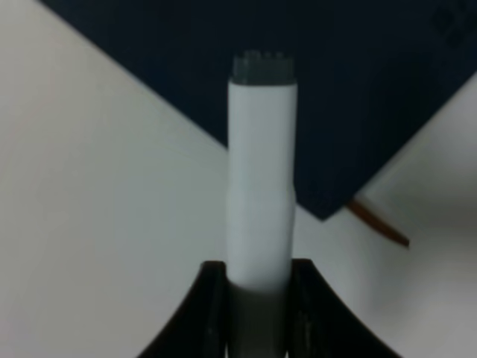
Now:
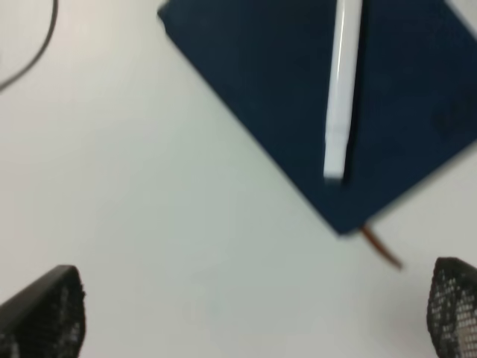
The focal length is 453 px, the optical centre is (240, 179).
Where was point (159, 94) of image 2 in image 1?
[18, 78]
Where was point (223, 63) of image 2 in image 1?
[92, 15]
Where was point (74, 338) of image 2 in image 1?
on the gripper
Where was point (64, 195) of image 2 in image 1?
out of view
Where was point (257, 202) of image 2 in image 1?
[203, 199]
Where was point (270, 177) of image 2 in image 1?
[213, 164]
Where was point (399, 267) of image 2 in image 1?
[406, 243]
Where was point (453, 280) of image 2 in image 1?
on the gripper
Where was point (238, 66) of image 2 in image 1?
[117, 15]
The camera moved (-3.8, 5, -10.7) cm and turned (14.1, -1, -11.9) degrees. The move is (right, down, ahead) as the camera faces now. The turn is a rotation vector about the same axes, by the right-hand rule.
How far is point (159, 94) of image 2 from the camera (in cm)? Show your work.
Same point in image 1: (18, 78)
Lens distortion: small
Corrected for the turn = (18, 78) rotated by (-14.1, 1, 11.9) degrees = (48, 150)
Disparity in x = 48 - 159 = -111 px
Pixels from centre = 48 - 240 = -192 px
Depth = (focal length * move right - pixels from centre * move ahead) / disparity = (453 * (-3.8) - (-192) * (-10.7)) / (-111) = (-1721.4 - 2054.4) / (-111) = -3775.8 / (-111) = 34.0 cm
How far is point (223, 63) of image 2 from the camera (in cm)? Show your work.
Same point in image 1: (92, 15)
Lens distortion: small
Corrected for the turn = (92, 15) rotated by (-14.1, 1, 11.9) degrees = (133, 109)
Disparity in x = 133 - 223 = -90 px
Pixels from centre = 133 - 240 = -107 px
Depth = (focal length * move right - pixels from centre * move ahead) / disparity = (453 * (-3.8) - (-107) * (-10.7)) / (-90) = (-1721.4 - 1144.9) / (-90) = -2866.3 / (-90) = 31.8 cm
